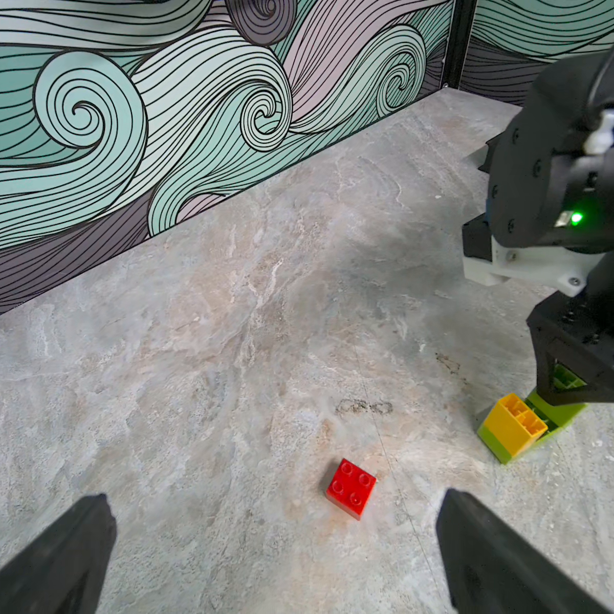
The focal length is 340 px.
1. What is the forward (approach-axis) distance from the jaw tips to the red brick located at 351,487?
about 135 mm
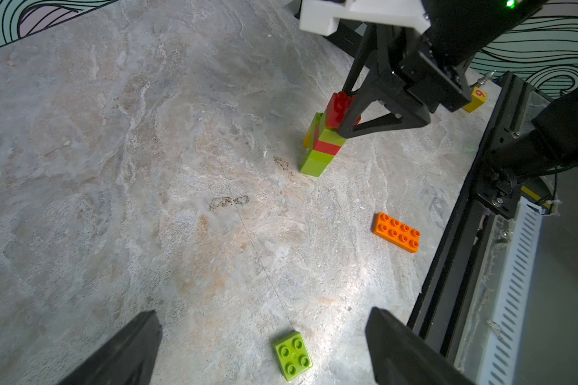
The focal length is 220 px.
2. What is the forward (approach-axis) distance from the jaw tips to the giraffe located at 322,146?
about 222 mm
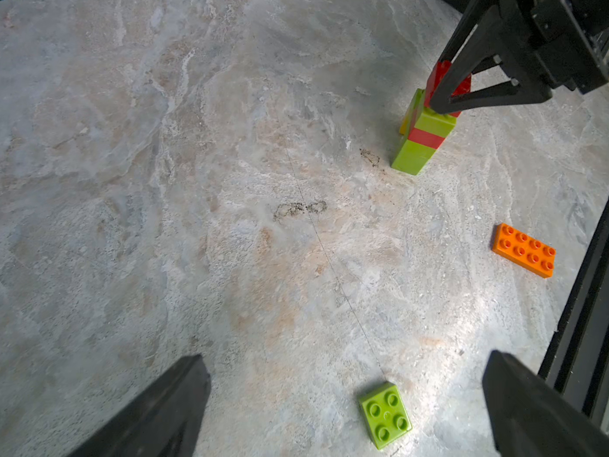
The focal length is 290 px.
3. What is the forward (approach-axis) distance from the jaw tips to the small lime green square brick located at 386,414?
about 81 mm
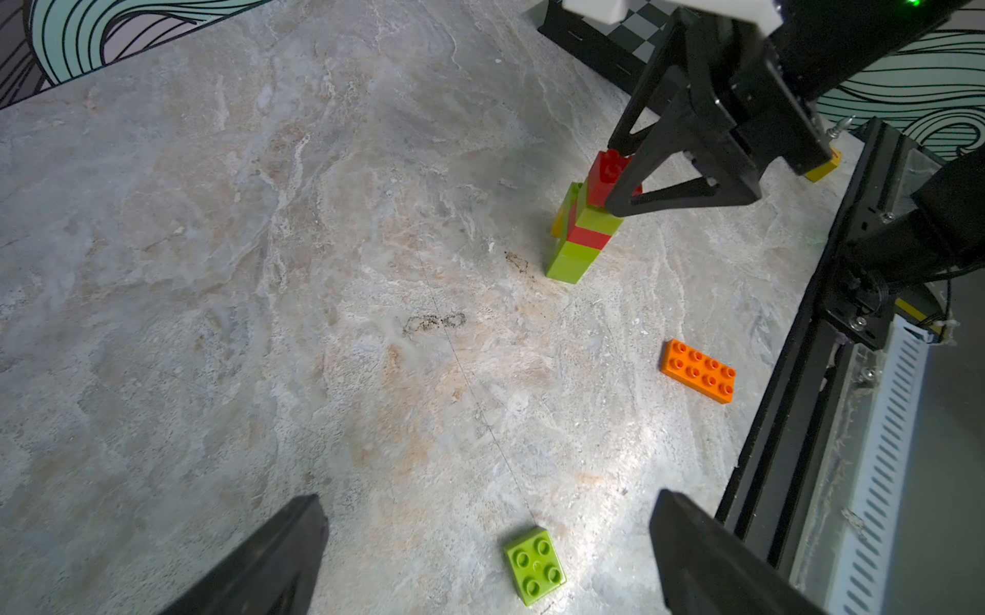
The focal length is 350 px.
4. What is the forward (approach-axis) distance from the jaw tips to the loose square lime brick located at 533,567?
about 79 mm
